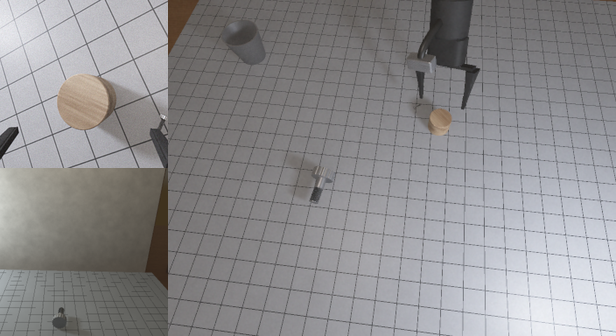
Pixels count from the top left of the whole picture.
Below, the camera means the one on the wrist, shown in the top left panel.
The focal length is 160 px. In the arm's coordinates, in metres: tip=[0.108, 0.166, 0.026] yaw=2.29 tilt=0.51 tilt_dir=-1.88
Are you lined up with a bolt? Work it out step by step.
Bolt: pixel (163, 120)
Where the gripper would land: (94, 123)
Error right in the image ≈ 0.060 m
Error up in the image ≈ 0.000 m
Image right, in the arm's axes = (cos(yaw), sin(yaw)) = (cos(2.29), sin(2.29)) = (-0.659, 0.752)
Image up, in the arm's axes = (-sin(yaw), cos(yaw)) = (-0.752, -0.659)
Move = error right × image right + error up × image up = 0.060 × (-0.659, 0.752) + 0.000 × (-0.752, -0.659) = (-0.040, 0.045) m
Goal = tip + move = (0.108, 0.166) + (-0.040, 0.045) = (0.068, 0.211) m
Distance to move = √((-0.040)² + 0.045²) = 0.060 m
Lined up (within 0.02 m)? 0.060 ≥ 0.02, so no
